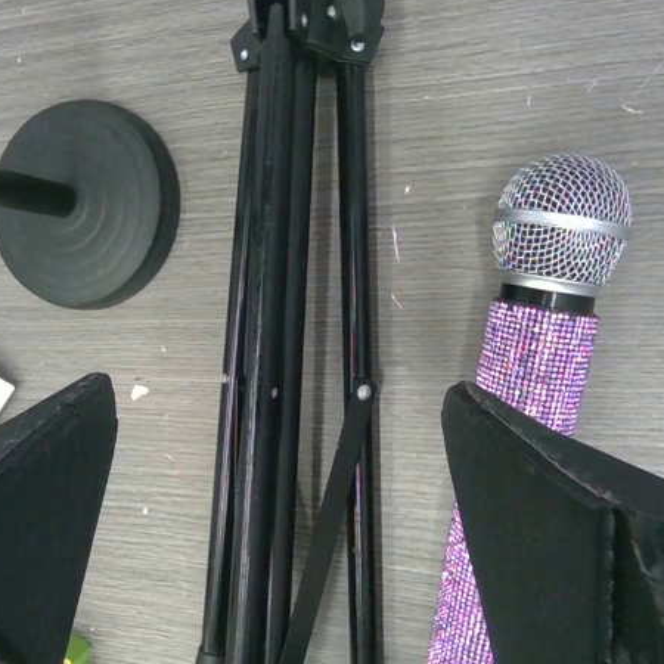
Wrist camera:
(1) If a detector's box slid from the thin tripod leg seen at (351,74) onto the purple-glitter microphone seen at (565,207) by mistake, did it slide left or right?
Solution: Right
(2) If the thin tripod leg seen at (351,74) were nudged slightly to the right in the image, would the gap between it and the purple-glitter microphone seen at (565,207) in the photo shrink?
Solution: Yes
